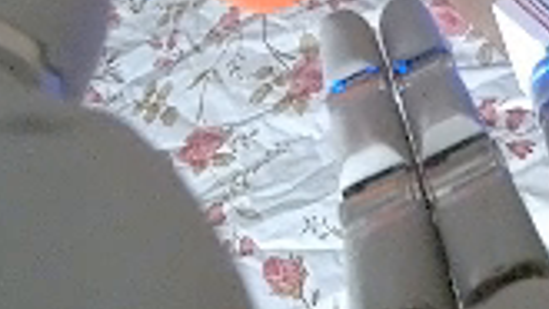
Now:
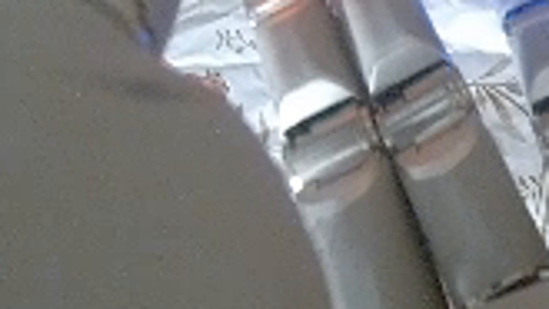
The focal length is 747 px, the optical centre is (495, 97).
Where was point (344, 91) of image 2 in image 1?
[397, 157]
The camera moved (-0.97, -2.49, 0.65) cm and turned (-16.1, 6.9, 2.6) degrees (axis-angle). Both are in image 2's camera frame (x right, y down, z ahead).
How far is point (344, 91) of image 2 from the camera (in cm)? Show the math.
In image 1: (397, 157)
Lens distortion: small
Corrected for the turn = (397, 157) rotated by (16.1, -6.9, -2.6) degrees = (299, -50)
Disparity in y = -50 - 91 = -141 px
Pixels from centre = -50 - 97 = -147 px
Depth = (focal length · move down - pixels from centre · move ahead) / disparity = (747 · (-2.49) - (-147) · 0.65) / (-141) = (-1860.03 - (-95.55)) / (-141) = -1764.48 / (-141) = 12.5 cm
